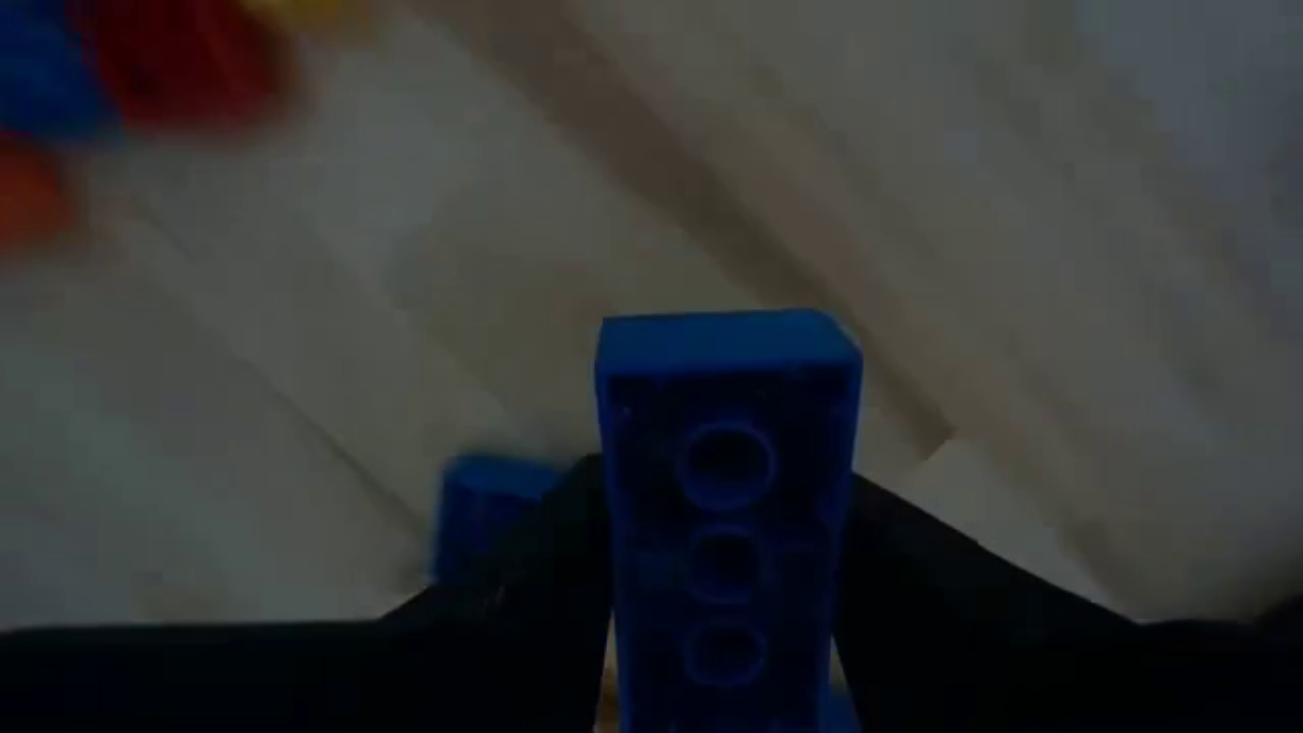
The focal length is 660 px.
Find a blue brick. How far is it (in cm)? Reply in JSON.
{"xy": [725, 385], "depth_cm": 7.7}
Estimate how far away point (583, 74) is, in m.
0.180
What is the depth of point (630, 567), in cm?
8.7
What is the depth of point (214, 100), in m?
0.161
